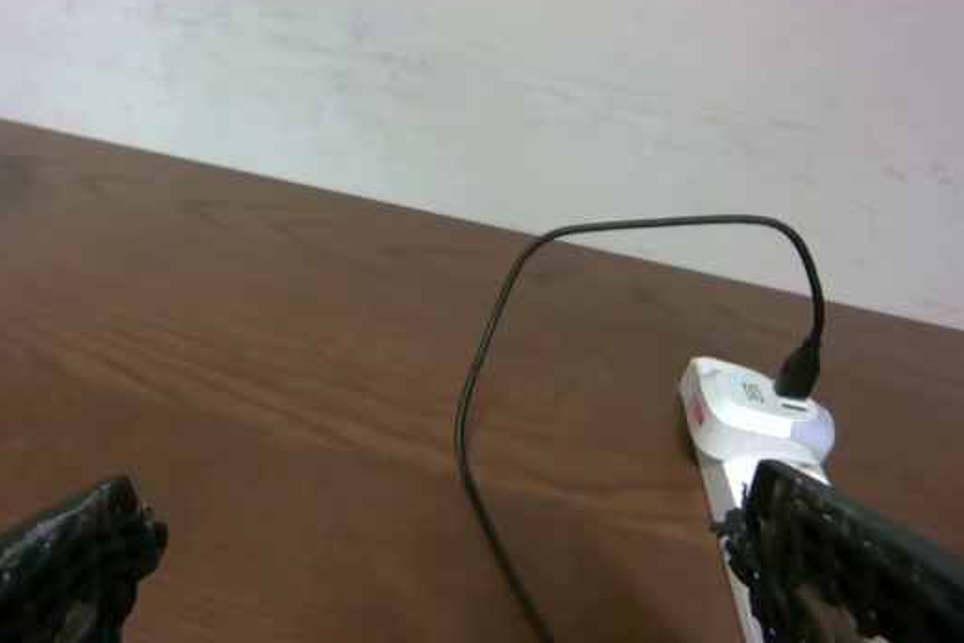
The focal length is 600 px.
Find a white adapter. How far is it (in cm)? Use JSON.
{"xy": [754, 427], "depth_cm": 31.8}
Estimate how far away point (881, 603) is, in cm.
6.6
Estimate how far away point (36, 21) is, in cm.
60.5
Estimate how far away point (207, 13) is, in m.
0.565
